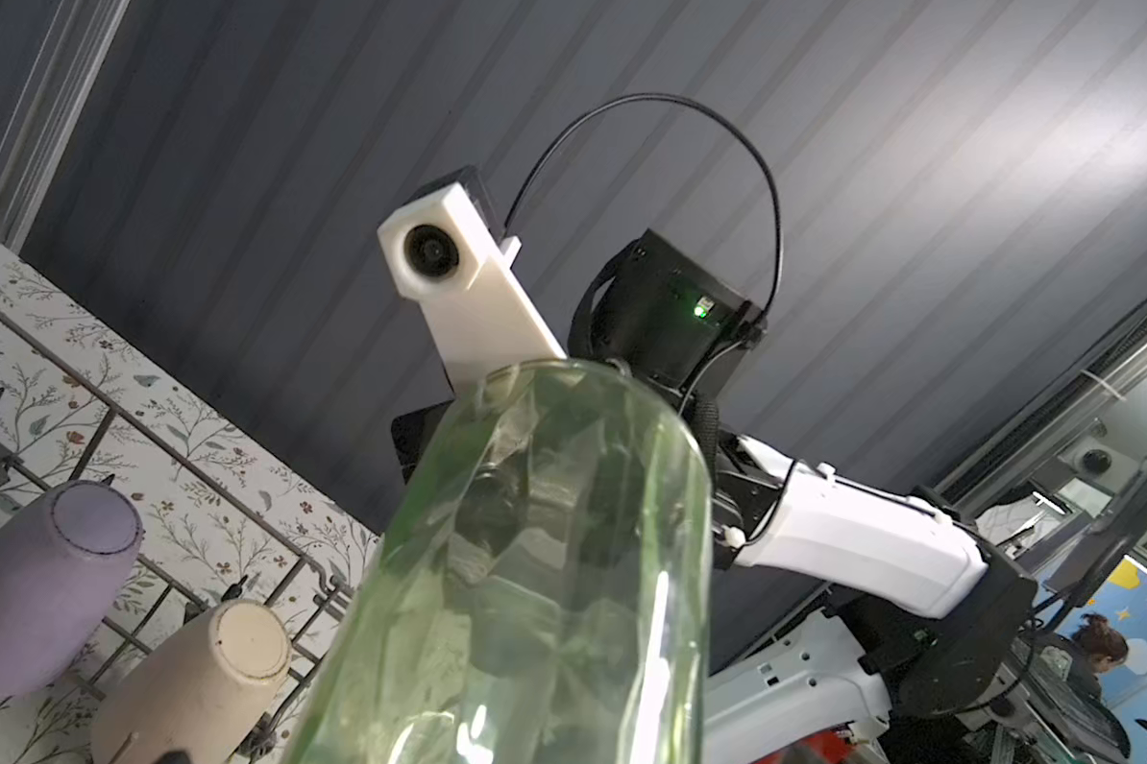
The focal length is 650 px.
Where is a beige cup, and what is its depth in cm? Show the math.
Position in the image: (192, 697)
Endpoints: (146, 656), (235, 747)
Size in the image = sqrt((235 - 146)^2 + (747 - 656)^2) = 127 px
True size ≈ 6.9 cm
Distance = focal length * true size / size in the image = 650 * 6.9 / 127 = 35.3 cm
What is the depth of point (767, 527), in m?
0.363
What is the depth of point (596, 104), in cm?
64.0
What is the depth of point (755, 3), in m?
0.599
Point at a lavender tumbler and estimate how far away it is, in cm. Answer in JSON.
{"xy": [13, 621], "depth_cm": 34.1}
